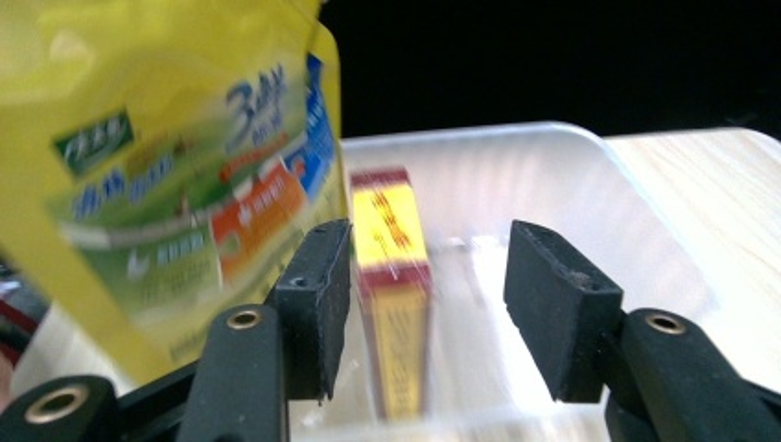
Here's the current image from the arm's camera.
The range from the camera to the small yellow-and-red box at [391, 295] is 13 cm.
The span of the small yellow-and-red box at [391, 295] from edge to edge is 2 cm.
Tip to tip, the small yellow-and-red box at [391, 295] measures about 11 cm.
